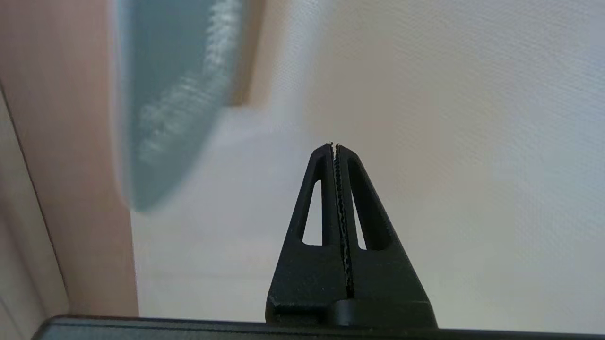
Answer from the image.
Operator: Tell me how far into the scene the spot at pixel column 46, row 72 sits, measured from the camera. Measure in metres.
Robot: 0.357
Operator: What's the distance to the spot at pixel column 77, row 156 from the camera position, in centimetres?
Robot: 40.7
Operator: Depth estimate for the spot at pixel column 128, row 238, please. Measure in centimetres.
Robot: 43.0
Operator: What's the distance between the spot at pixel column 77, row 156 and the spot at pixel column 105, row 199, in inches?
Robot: 2.6
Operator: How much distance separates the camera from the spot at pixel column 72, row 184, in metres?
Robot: 0.451
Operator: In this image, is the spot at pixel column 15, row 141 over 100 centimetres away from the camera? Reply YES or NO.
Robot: NO
